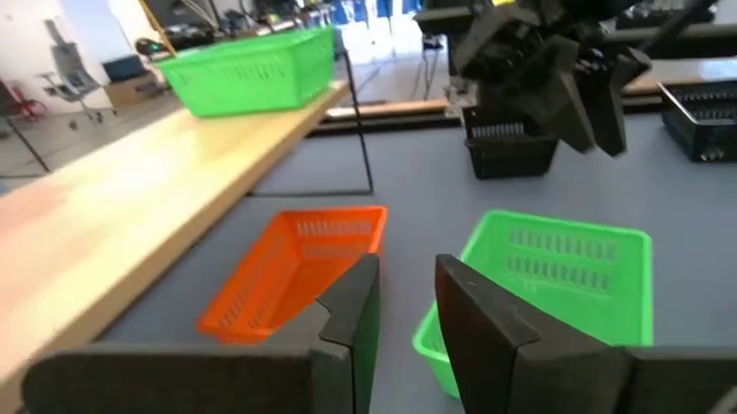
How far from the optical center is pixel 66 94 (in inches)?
179.62

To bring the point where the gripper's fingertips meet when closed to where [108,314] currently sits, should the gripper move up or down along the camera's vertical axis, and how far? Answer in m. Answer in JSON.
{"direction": "down", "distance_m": 0.023}

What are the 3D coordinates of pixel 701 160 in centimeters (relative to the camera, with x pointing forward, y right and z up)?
(42.1, 37.8, 5.8)

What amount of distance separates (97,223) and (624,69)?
0.389 m

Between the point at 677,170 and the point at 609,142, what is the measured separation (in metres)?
0.212

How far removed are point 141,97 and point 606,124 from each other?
609.3 cm

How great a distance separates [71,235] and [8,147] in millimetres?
5755

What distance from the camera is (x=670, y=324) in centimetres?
25.4

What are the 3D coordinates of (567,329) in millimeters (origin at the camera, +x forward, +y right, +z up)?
(63, 33, -20)

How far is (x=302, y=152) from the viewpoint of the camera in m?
0.673

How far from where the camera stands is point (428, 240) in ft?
1.269

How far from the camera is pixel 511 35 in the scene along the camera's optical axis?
262mm

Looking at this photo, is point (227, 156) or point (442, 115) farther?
point (442, 115)

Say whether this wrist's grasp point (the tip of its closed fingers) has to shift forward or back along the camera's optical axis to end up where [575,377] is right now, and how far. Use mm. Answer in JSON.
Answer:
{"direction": "back", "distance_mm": 67}

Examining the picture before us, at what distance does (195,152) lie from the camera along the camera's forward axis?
0.284m

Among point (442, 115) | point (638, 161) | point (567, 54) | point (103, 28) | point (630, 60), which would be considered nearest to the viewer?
point (567, 54)

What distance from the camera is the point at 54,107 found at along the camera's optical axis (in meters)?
4.559

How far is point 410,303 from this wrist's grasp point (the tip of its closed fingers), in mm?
215

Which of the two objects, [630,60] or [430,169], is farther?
[430,169]

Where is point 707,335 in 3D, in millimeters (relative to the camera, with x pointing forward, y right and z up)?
(243, 222, -82)

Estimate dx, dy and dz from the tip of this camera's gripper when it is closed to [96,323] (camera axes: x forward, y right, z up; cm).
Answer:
(3.5, -11.8, -2.5)

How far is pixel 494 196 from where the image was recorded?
437 millimetres

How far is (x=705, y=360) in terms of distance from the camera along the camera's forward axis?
0.034m

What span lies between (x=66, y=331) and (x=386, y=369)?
0.190 m

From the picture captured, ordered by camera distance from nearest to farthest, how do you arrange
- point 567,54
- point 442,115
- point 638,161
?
point 567,54 < point 638,161 < point 442,115

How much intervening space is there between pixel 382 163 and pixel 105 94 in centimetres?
555.2

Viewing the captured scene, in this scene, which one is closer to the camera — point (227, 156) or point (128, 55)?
point (227, 156)
